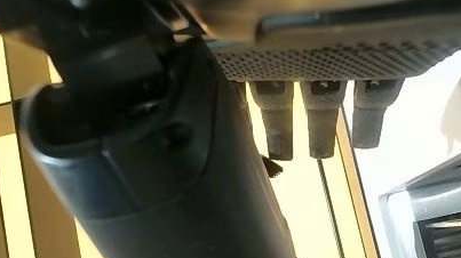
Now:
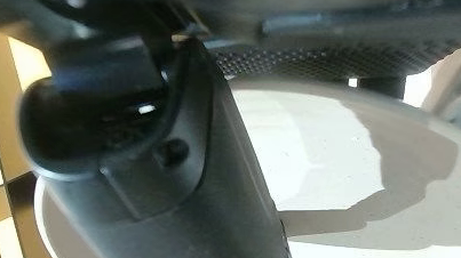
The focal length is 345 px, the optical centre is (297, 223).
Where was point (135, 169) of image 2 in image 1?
on the gripper
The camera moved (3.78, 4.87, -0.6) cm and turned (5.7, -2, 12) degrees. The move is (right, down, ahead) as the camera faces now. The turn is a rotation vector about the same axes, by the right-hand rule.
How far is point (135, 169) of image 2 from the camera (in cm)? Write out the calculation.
Match in image 1: it moves with the camera, so can't triangulate
Depth by eye ≈ 5.0 cm
